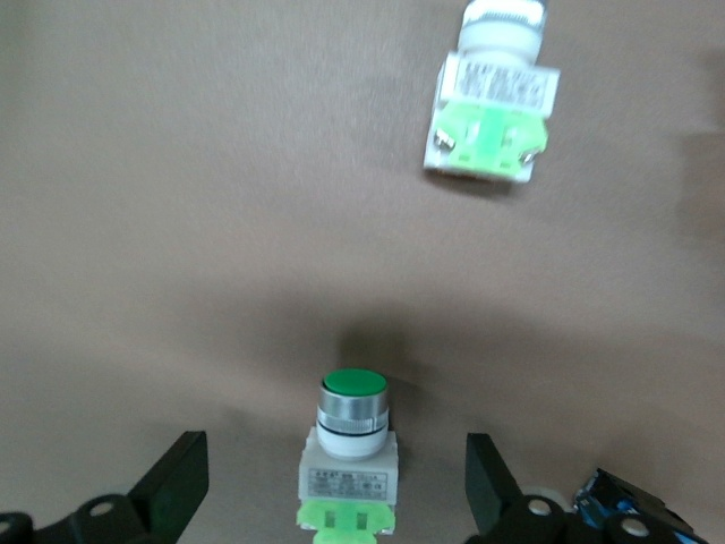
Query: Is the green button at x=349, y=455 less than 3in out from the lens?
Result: No.
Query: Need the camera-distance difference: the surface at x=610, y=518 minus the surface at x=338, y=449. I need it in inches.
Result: -2.5
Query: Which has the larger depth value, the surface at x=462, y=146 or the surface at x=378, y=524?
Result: surface at x=378, y=524
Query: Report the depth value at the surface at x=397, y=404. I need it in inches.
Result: 7.3
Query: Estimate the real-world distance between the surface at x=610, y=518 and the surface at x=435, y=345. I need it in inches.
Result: 3.6
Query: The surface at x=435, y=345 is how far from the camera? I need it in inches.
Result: 7.1
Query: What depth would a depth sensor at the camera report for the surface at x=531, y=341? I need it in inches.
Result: 7.1
